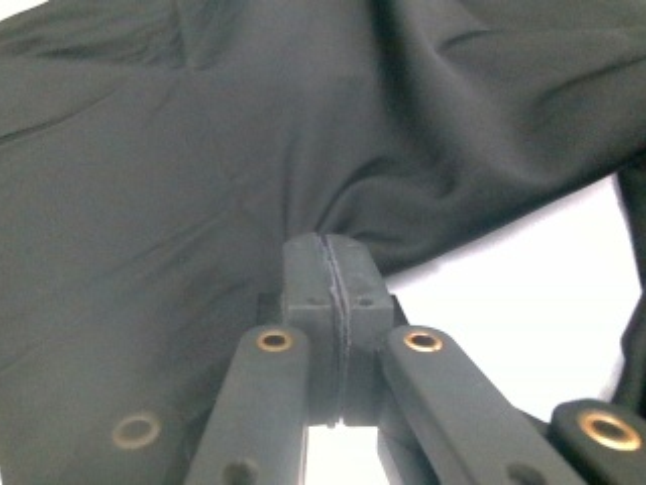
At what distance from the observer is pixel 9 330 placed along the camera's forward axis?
0.420 feet

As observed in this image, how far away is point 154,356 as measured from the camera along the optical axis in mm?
118

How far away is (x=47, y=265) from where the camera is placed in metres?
0.13

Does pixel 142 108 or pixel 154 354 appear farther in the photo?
pixel 142 108

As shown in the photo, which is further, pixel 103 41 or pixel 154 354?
pixel 103 41

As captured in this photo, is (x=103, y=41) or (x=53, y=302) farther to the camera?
(x=103, y=41)

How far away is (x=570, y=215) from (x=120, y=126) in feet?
0.49

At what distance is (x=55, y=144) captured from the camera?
152 millimetres

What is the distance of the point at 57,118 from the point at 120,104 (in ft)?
0.08

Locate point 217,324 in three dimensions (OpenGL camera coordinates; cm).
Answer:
(-2.8, -2.2, -11.5)

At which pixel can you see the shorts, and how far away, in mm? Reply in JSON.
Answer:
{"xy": [156, 182], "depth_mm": 145}

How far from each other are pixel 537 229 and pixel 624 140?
0.132ft

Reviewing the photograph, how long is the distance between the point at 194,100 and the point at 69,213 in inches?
2.33

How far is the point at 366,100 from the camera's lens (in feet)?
0.50

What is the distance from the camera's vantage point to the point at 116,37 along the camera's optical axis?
17.2cm

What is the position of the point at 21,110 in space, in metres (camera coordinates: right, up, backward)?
(-0.118, 0.052, -0.160)

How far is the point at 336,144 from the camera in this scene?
0.14 meters

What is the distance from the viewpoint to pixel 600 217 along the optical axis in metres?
0.13
